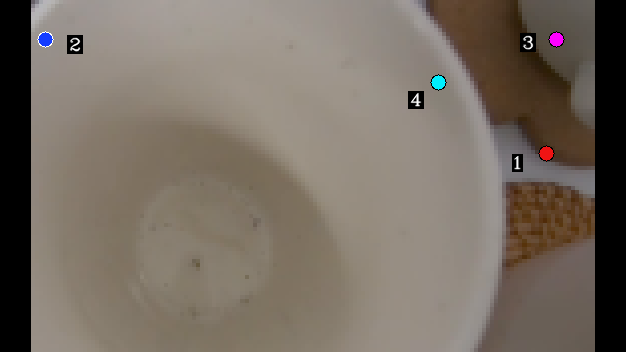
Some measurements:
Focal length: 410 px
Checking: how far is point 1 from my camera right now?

8.4 inches

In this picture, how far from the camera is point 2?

2.3 inches

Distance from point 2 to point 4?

2.5 inches

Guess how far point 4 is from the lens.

2.9 inches

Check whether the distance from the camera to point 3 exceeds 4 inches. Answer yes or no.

yes

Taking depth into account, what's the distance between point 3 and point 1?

1.7 inches

